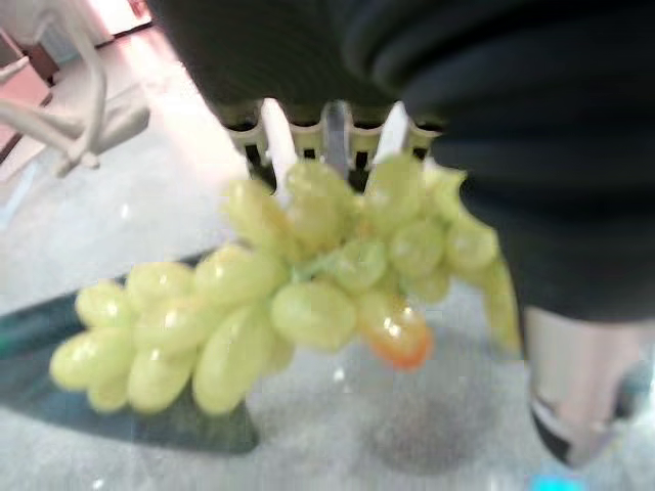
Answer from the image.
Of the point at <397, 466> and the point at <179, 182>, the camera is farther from the point at <397, 466>.
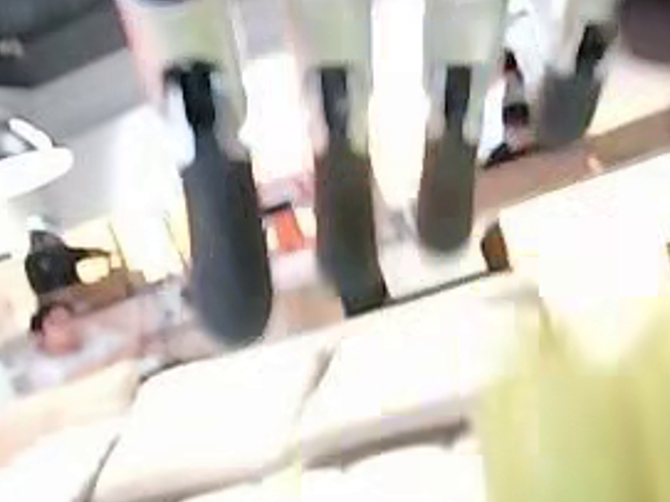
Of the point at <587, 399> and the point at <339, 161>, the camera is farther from the point at <339, 161>.
